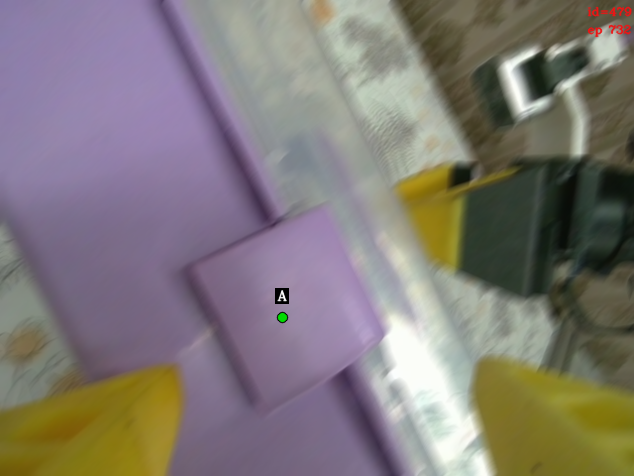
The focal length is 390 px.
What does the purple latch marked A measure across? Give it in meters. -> From the image, the width of the purple latch marked A is estimated at 0.041 m.
